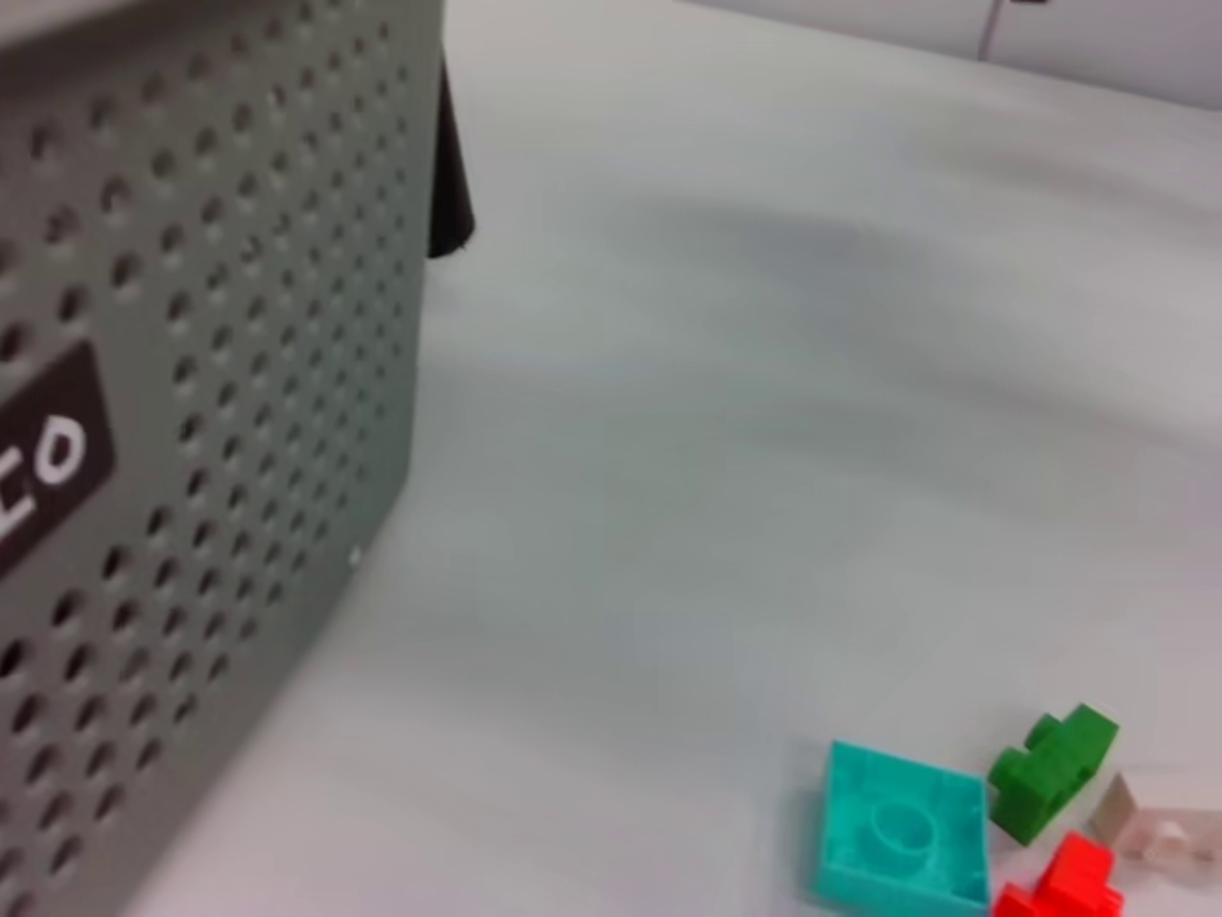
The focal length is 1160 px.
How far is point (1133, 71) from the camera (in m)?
0.69
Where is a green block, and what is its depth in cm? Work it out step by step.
Position in the image: (1037, 782)
Edge pixels: (1026, 746), (1075, 793)
Size in the image = √((1075 - 1026)² + (793 - 746)²) = 68 px
Real size ≈ 1.4 cm
Depth = focal length · real size / size in the image = 1160 · 1.4 / 68 = 23.9 cm
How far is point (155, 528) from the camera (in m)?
0.17
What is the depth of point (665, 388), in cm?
36.5
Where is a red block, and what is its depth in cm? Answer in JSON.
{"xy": [1072, 889], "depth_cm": 21.7}
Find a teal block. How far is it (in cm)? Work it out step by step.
Position in the image: (905, 822)
Edge pixels: (824, 826), (985, 843)
Size in the image = √((985 - 824)² + (843 - 826)²) = 162 px
Real size ≈ 3.1 cm
Depth = focal length · real size / size in the image = 1160 · 3.1 / 162 = 22.2 cm
